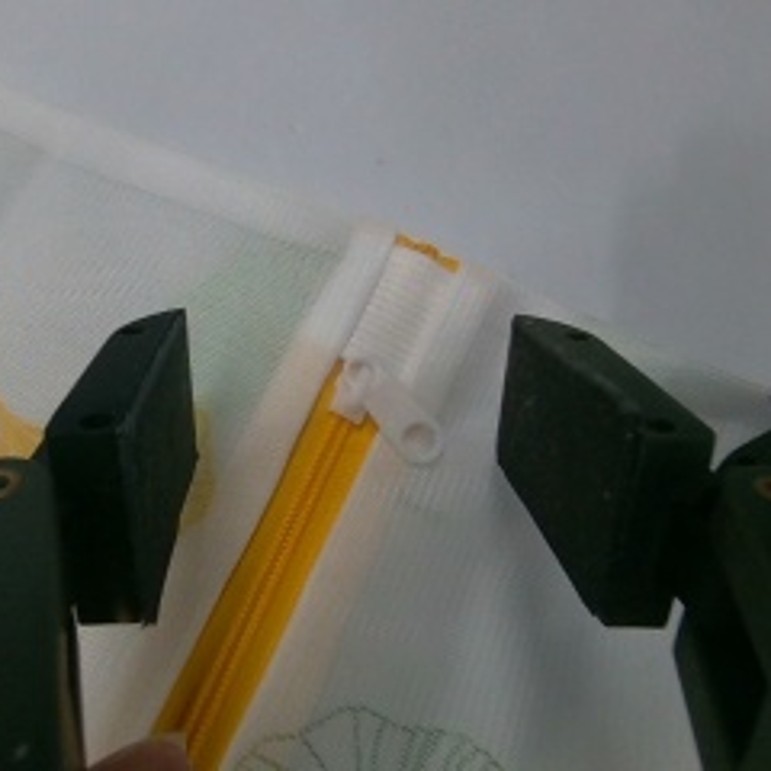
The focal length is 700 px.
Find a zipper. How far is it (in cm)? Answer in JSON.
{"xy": [223, 669], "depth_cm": 10.3}
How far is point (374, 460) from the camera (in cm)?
11.8
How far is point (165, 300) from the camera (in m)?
0.13
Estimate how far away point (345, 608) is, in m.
0.11
